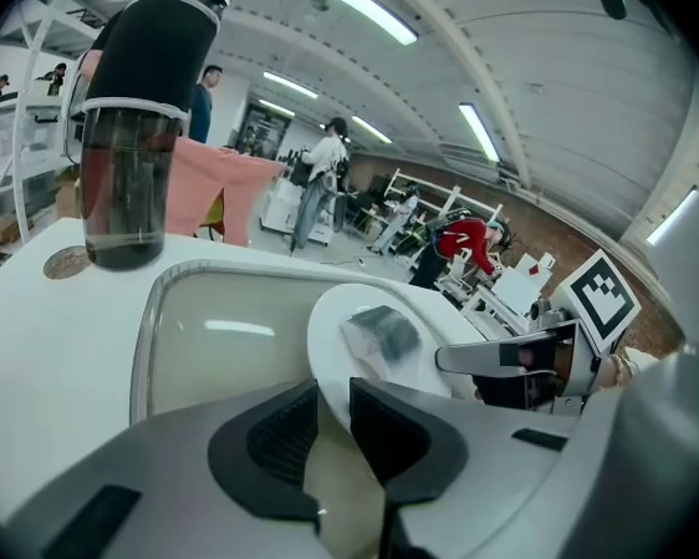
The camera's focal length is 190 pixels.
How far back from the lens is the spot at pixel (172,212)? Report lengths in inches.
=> 22.7 in
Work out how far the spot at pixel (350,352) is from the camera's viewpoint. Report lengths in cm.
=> 13.3 cm
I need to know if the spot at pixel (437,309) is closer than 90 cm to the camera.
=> Yes
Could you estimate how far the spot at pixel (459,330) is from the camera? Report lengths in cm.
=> 37.2 cm
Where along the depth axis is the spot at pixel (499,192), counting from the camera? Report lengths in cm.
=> 302.7 cm
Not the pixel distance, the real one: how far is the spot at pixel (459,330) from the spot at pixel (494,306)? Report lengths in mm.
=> 1202 mm
